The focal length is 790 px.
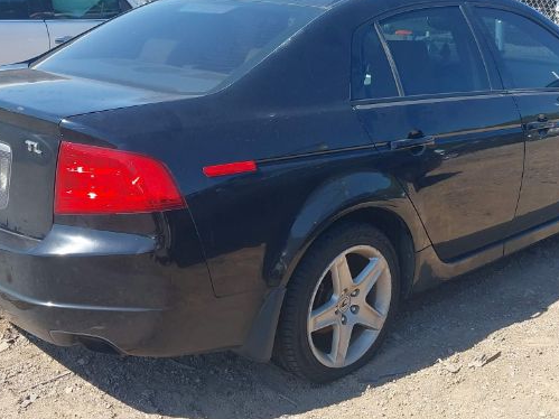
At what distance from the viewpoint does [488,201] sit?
395 centimetres

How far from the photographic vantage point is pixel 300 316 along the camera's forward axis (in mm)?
3145

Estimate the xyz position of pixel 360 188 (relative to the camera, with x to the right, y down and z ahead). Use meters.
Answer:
(0.33, -0.08, 3.20)

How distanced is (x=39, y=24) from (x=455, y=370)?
468 cm

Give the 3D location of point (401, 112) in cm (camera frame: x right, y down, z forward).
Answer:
(54, -42, 348)

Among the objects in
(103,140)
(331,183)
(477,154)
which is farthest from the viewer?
(477,154)

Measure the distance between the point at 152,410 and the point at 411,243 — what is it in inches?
53.0

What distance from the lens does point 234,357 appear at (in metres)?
3.61

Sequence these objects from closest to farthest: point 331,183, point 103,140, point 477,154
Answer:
point 103,140
point 331,183
point 477,154

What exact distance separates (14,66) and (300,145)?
5.29 feet

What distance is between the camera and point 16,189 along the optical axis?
2.89 m

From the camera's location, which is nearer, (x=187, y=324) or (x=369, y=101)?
(x=187, y=324)

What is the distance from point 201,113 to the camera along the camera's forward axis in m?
2.84

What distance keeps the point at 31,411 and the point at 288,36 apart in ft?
6.02

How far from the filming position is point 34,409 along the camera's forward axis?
318 cm

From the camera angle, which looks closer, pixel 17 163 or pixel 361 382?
pixel 17 163

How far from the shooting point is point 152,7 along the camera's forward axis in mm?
4134

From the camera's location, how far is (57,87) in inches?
123

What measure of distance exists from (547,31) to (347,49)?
1.84 metres

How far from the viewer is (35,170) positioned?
2.80 meters

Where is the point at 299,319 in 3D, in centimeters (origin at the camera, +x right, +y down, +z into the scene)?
(8, 44, 315)

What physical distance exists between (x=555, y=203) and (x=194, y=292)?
8.40 ft
